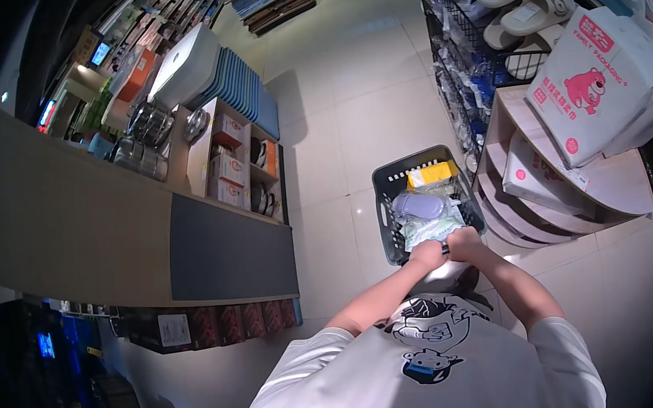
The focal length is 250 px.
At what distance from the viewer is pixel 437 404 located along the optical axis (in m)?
0.170

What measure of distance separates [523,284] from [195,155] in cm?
160.0

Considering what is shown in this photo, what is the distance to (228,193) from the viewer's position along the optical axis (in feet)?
4.670

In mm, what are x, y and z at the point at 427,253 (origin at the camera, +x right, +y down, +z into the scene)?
(244, 120, 570)

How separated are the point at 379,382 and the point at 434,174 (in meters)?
1.029

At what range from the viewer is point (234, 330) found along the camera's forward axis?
1.123 m

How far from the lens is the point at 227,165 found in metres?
1.471

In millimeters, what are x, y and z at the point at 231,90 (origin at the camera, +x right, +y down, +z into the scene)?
(-696, -798, 1571)

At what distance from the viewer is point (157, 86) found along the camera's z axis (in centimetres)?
135.9

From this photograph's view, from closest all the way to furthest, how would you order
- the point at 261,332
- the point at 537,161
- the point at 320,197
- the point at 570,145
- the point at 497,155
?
1. the point at 570,145
2. the point at 537,161
3. the point at 497,155
4. the point at 261,332
5. the point at 320,197

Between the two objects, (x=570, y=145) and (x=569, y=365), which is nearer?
(x=569, y=365)

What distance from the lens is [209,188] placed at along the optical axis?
1.355 m

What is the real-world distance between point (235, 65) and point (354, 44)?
114.7 centimetres

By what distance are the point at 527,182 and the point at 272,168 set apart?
165.6 centimetres

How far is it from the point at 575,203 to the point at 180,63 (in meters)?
2.090

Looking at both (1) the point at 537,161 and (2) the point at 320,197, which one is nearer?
(1) the point at 537,161

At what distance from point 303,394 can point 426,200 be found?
968 mm

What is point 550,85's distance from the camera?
31.3 cm

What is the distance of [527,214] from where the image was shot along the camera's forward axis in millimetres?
816

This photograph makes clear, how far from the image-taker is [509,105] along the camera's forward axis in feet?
1.442

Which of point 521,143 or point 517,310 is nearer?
point 517,310

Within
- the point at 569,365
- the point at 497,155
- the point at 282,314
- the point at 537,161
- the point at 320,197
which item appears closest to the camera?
the point at 569,365

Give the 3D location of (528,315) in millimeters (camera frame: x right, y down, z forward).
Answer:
(346, 198, 301)
